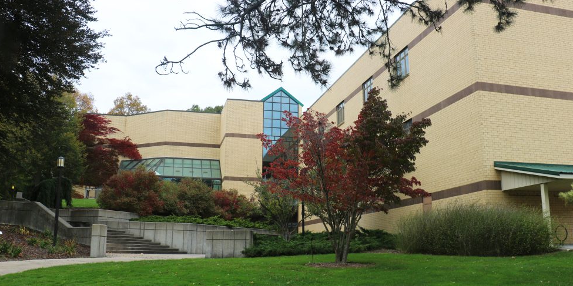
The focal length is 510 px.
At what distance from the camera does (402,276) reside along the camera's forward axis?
405 inches

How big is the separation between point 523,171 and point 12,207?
19.8 meters

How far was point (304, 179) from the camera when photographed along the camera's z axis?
14.1 meters

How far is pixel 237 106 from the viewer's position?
1644 inches

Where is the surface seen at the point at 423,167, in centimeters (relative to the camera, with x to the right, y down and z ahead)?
(585, 103, 2160)

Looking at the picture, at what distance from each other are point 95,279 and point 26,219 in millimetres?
13267

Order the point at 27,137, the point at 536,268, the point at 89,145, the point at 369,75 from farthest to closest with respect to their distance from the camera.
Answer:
the point at 89,145 → the point at 369,75 → the point at 27,137 → the point at 536,268

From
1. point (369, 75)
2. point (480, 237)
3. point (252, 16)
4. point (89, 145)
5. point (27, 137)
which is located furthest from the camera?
point (89, 145)

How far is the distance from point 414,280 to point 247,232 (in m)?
8.74

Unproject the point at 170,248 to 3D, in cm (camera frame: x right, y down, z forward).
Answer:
(-485, 438, 2115)

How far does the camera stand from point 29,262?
1435 centimetres

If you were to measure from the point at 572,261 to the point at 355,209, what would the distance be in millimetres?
5355

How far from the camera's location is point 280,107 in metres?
43.5

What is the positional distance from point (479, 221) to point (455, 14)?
9.22m

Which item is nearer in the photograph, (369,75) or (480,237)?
(480,237)

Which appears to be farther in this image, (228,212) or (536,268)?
(228,212)

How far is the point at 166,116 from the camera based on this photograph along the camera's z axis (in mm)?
43318

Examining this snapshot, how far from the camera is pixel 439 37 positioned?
21195mm

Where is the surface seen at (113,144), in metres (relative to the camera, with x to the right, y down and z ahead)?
(-12.56, 0.13, 36.78)

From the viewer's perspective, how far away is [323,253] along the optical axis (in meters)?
17.3

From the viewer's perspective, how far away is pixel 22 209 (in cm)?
2138

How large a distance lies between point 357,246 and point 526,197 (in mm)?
6288
